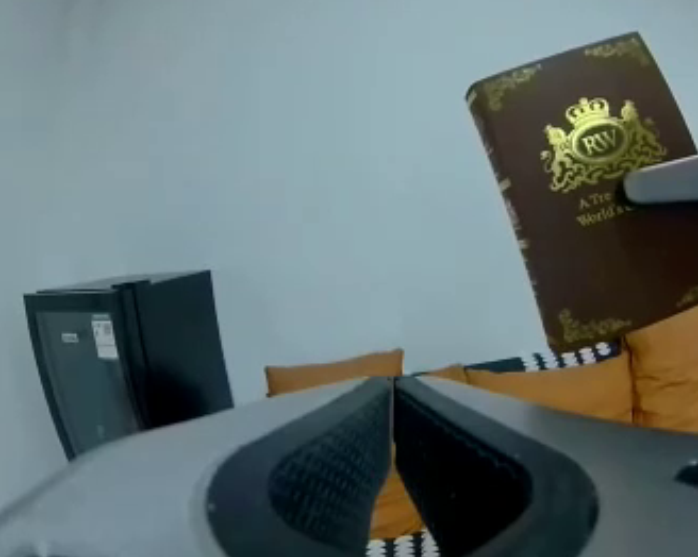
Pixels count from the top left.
From the camera's viewpoint, the farther of point <222, 171> and point <524, 220> is point <222, 171>.
From where the picture was taken, point <658, 298> is about 18 cm away.
In this image, the depth of point <645, 58> is roughly 15 cm.
